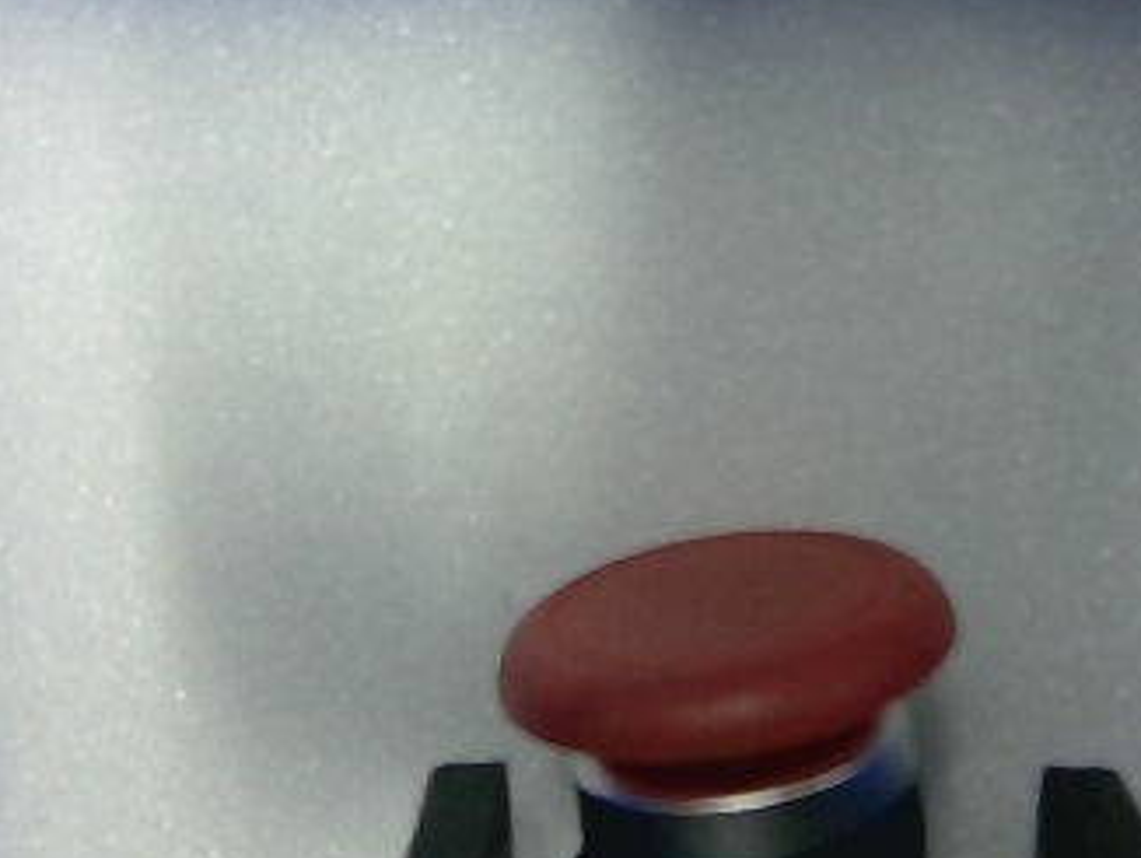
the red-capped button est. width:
37mm
